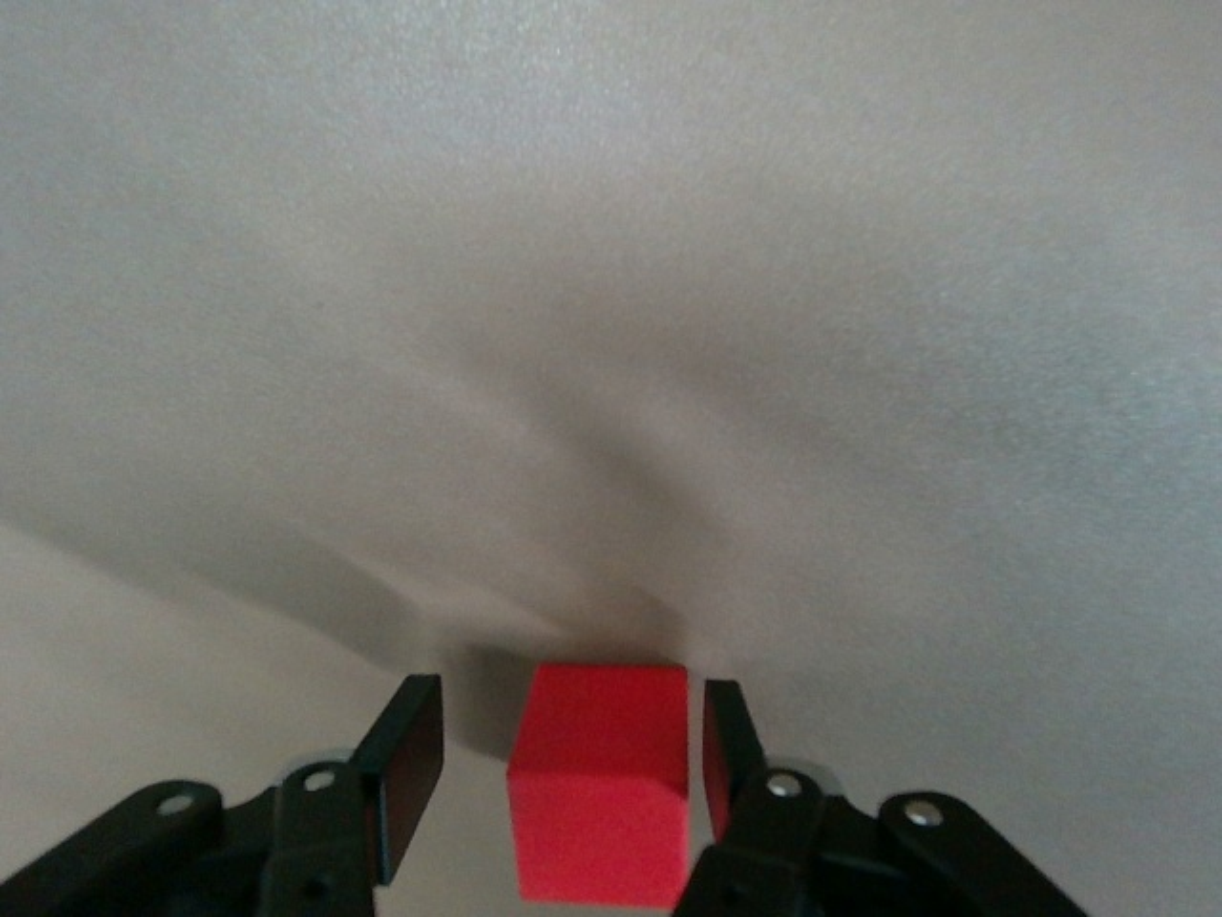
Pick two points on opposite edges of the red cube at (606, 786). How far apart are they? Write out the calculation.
Physical span ~ 3.3 cm
Opposite edges: (508, 786), (688, 786)
Span in the image = 688 - 508 = 180 px
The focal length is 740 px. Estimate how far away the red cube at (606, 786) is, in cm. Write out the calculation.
Distance from the camera = focal length * physical span / span in the image = 740 * 3.3 / 180 = 13.6 cm
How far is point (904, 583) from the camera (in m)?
0.149
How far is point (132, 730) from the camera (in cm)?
18.4
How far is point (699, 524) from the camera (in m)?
0.149
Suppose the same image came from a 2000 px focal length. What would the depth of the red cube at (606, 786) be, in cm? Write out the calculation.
Distance from the camera = focal length * physical span / span in the image = 2000 * 3.3 / 180 = 36.7 cm
